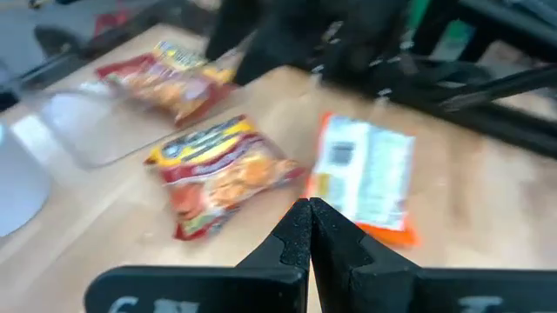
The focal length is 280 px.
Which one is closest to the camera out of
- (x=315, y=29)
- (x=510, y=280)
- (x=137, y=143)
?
(x=510, y=280)

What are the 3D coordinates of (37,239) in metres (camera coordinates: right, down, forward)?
(-0.218, 0.072, 0.250)

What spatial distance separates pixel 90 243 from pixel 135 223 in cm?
3.9

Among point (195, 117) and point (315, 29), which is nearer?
point (315, 29)

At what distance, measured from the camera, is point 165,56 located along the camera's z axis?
373 millimetres

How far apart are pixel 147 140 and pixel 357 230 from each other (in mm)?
319

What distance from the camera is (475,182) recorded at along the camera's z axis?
36.0cm

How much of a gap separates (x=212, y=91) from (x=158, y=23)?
229mm

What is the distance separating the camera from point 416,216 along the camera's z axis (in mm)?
314

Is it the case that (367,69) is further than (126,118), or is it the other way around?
(367,69)

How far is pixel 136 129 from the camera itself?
0.343 meters

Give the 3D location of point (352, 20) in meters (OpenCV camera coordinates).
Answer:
(0.043, -0.084, 0.169)

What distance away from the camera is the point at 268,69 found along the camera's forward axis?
208 millimetres

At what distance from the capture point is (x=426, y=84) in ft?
1.453

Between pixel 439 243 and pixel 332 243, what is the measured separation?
0.281 meters

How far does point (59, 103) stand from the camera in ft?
1.167

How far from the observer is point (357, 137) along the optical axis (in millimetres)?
305

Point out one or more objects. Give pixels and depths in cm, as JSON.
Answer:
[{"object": "orange-edged packet", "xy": [365, 174], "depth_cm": 28.9}]
